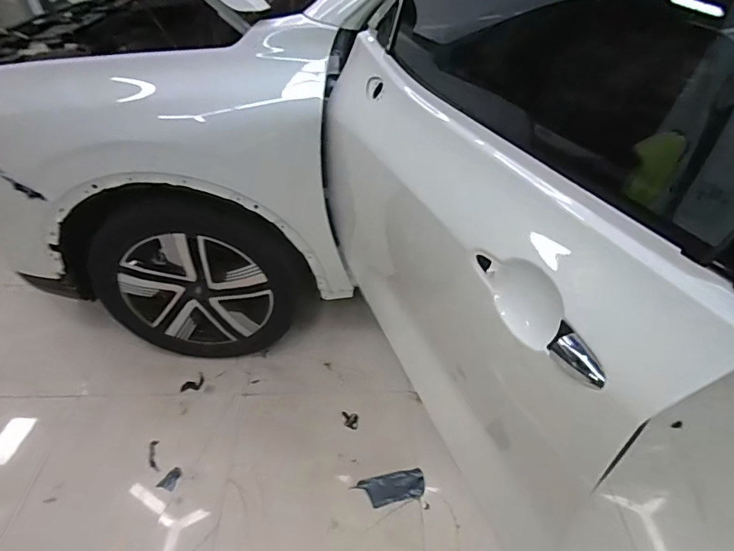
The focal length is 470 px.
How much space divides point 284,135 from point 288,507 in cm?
113.0

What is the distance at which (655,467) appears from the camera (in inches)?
65.44

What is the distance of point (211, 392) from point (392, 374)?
2.243ft

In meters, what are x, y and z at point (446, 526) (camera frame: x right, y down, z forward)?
(0.236, 0.740, 1.381)

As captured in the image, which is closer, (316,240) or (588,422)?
(588,422)

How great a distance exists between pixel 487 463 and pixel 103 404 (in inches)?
55.77

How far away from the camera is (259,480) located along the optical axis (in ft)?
4.976

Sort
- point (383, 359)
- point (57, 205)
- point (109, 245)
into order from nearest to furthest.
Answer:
point (57, 205) < point (109, 245) < point (383, 359)

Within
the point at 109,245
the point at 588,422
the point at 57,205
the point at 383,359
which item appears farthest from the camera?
the point at 383,359

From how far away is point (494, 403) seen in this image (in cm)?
136.9

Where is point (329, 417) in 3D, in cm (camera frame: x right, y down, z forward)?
(-13.5, 50.7, 167.2)

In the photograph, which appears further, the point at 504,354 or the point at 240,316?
the point at 240,316

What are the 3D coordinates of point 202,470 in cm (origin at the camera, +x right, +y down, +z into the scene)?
(-53.7, 63.6, 152.5)

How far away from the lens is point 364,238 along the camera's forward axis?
145.9 cm

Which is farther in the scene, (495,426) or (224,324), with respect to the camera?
(224,324)

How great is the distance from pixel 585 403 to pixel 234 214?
1159 millimetres

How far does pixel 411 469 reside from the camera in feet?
4.992

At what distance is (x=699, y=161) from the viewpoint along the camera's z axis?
1380 millimetres

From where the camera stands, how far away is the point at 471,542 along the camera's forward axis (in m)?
1.344

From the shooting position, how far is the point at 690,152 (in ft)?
4.511

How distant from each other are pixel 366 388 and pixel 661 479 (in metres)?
1.078

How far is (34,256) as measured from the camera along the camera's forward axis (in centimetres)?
156.1

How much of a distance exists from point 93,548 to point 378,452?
88.8 cm
